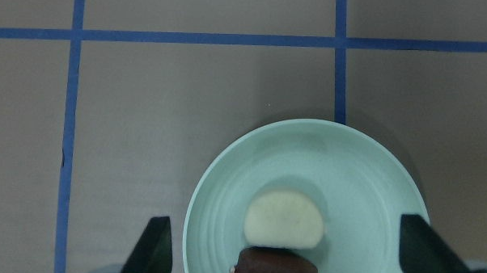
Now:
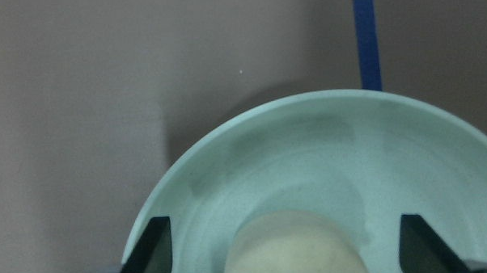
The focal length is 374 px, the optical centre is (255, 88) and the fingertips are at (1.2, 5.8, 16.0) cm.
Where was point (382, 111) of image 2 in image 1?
[342, 135]
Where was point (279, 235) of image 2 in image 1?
[278, 191]
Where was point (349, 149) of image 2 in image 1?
[322, 156]
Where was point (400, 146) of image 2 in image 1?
[351, 159]
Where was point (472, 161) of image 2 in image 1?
[389, 172]
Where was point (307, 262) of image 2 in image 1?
[291, 206]
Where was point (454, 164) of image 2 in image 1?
[380, 173]
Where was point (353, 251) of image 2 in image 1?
[316, 206]
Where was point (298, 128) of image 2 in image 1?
[296, 140]
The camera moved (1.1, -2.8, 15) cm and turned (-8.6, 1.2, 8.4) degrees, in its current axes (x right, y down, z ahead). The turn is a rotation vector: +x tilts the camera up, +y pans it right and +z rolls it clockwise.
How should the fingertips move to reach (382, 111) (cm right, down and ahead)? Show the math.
Match in image 1: (342, 135)
Lens distortion: small
Corrected for the turn = (342, 135) rotated by (8.6, -1.2, -8.4) degrees = (335, 66)
Shift in x = 335 - 382 = -47 px
Pixels from centre = 335 - 255 = 80 px
Depth = (focal length * move right - pixels from centre * move ahead) / shift = (374 * 1.1 - 80 * 15) / (-47) = (411.4 - 1200) / (-47) = -788.6 / (-47) = 16.8 cm
Right of the camera = (x - centre x) * depth / focal length = (382 - 255) * 16.8 / 374 = 5.7 cm
Down from the camera = (y - centre y) * depth / focal length = (111 - 88) * 16.8 / 374 = 1.0 cm
From the fingertips = (right, down, depth) - fingertips = (5.7, 1.0, 16.8) - (1.2, 5.8, 16.0) = (4.5, -4.8, 0.8) cm
Between the fingers? no
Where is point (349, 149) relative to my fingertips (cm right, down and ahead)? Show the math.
Match in image 1: (322, 156)
Lens distortion: small
Corrected for the turn = (322, 156) rotated by (8.6, -1.2, -8.4) degrees = (318, 89)
Shift in y = 89 - 149 = -60 px
Pixels from centre = 89 - 88 = 1 px
Depth = (focal length * move down - pixels from centre * move ahead) / shift = (374 * (-2.8) - 1 * 15) / (-60) = (-1047.2 - 15) / (-60) = -1062.2 / (-60) = 17.7 cm
Right of the camera = (x - centre x) * depth / focal length = (349 - 255) * 17.7 / 374 = 4.4 cm
Down from the camera = (y - centre y) * depth / focal length = (149 - 88) * 17.7 / 374 = 2.9 cm
From the fingertips = (right, down, depth) - fingertips = (4.4, 2.9, 17.7) - (1.2, 5.8, 16.0) = (3.2, -2.9, 1.7) cm
Between the fingers? no
